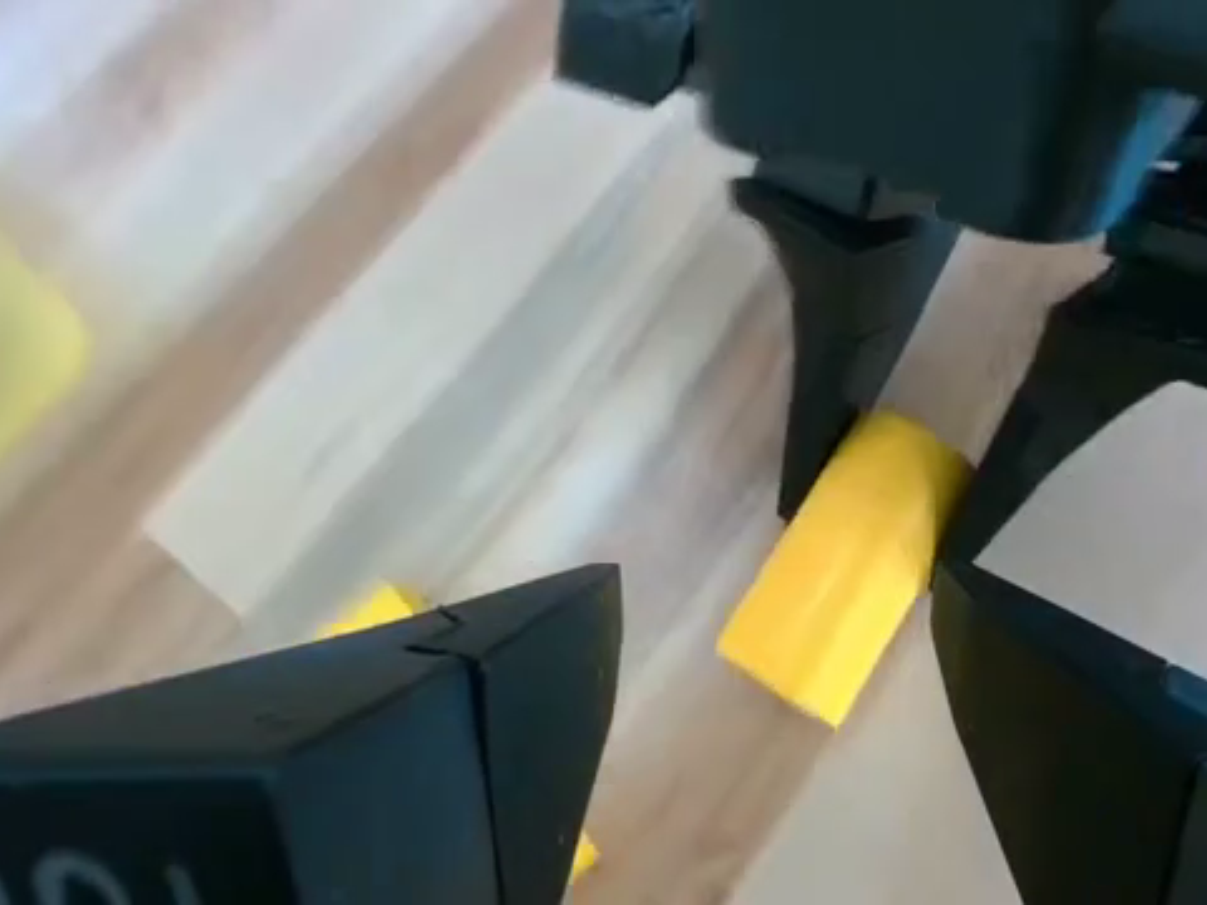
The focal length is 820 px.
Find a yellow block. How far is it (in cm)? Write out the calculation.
Pixel: (841, 581)
Edges: (791, 524), (915, 601)
Span in the image = sqrt((915 - 791)^2 + (601 - 524)^2) = 146 px
True span ≈ 3.0 cm
Distance = focal length * true span / span in the image = 820 * 3.0 / 146 = 16.8 cm
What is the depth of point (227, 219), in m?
0.241
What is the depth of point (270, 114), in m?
0.252
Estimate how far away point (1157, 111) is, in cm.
8.6
